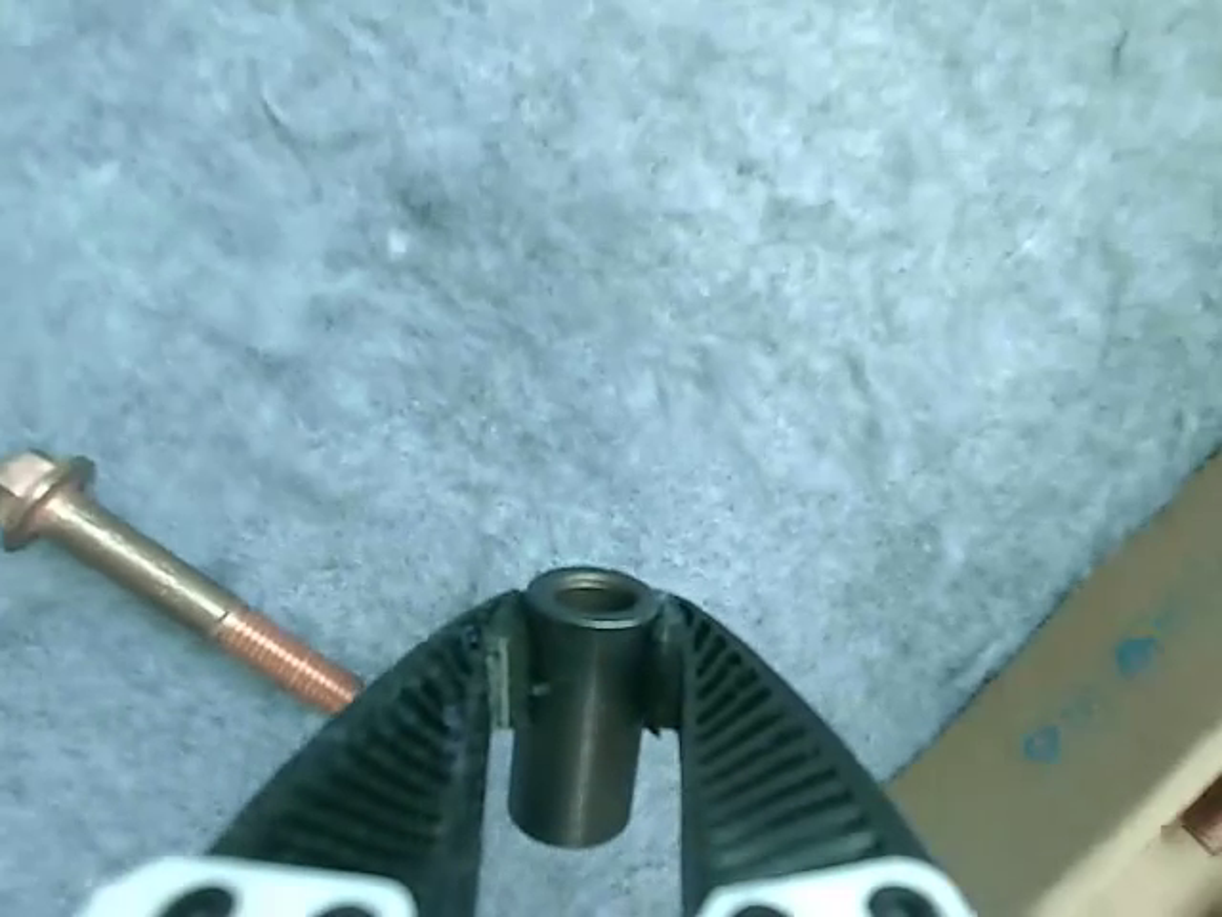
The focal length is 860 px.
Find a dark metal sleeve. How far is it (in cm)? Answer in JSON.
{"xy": [608, 686], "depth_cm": 11.6}
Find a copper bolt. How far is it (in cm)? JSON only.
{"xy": [44, 501], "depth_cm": 15.1}
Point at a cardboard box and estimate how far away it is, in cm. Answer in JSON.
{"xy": [1051, 797], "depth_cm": 14.3}
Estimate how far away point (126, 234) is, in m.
0.156
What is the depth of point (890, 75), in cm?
15.7
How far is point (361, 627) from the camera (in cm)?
17.0
